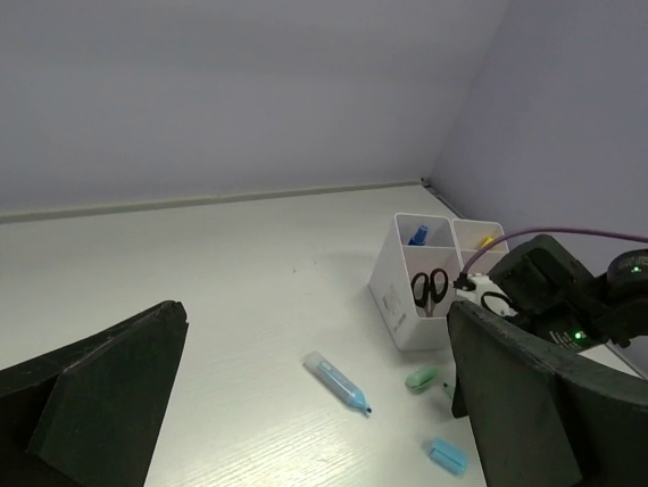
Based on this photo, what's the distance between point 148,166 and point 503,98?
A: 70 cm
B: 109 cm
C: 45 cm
A

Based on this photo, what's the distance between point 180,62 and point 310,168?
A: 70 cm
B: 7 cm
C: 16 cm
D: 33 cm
D

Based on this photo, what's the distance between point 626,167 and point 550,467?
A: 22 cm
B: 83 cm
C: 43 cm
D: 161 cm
B

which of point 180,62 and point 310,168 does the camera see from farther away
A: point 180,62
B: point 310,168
B

